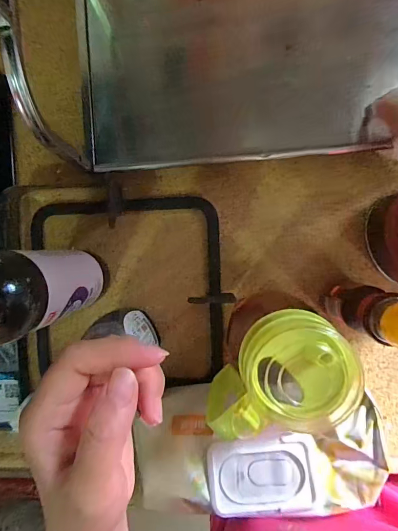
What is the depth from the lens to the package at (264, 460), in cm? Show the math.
Opposite edges: (134, 449), (384, 449)
Real size across the view ≈ 24.4 cm
Apparent size = 384 - 134 = 250 px
Focal length ≈ 360 px
Distance from the camera = focal length × real size / apparent size = 360 × 24.4 / 250 = 35.1 cm
